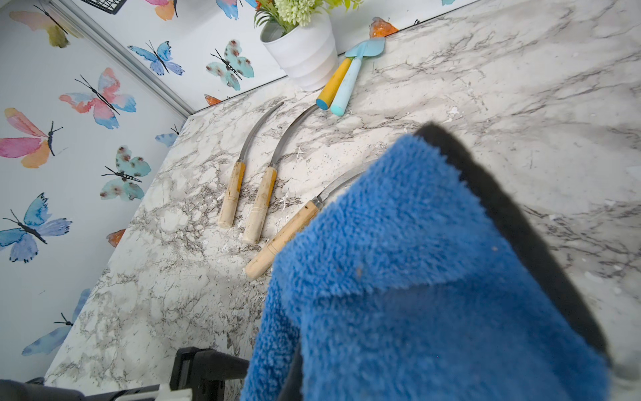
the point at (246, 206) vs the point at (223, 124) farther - The point at (223, 124)
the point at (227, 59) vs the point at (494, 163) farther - The point at (227, 59)
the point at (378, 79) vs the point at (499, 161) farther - The point at (378, 79)
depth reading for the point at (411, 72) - 36 cm
